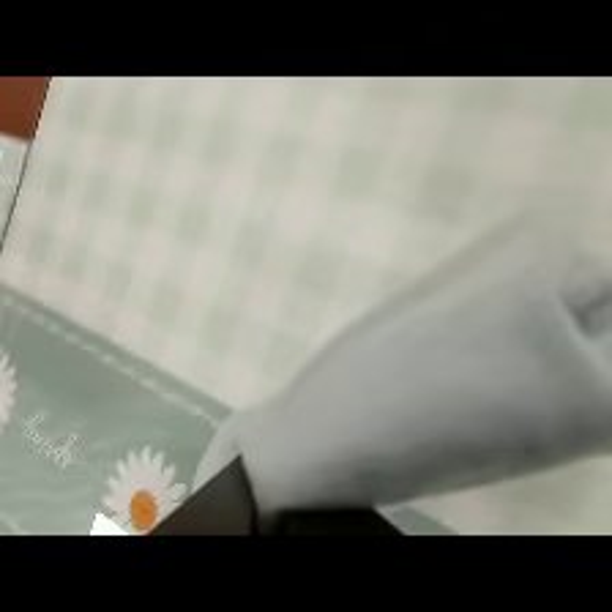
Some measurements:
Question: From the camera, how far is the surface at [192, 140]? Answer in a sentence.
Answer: That's 632 mm.

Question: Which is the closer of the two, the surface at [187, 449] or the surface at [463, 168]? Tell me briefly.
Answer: The surface at [463, 168], by the look of it.

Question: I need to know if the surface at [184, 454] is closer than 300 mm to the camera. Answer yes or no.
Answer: No

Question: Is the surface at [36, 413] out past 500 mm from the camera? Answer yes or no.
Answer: Yes

